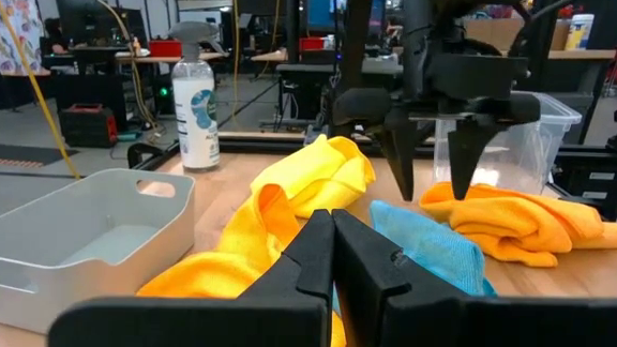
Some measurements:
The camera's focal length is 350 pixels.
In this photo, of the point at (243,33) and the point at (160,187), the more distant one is the point at (243,33).
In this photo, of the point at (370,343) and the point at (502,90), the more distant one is the point at (502,90).
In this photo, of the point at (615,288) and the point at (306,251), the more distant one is the point at (615,288).
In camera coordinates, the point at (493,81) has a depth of 267 mm.
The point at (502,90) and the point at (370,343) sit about 262 mm from each other.
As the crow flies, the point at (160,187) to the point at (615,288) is 531 mm.
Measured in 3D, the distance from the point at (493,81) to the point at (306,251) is 253 mm.
